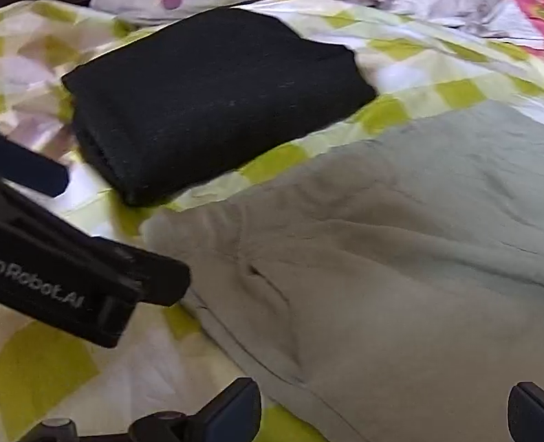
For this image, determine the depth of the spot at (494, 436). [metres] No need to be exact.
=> Maybe 0.18 m.
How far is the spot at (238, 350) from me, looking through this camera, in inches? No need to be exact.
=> Close to 9 in.
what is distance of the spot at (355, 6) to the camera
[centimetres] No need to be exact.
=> 64 cm or so.
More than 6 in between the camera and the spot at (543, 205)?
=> yes
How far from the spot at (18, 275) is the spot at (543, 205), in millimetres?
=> About 318 mm, straight-line.
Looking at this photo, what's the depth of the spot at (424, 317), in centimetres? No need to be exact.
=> The depth is 23 cm.
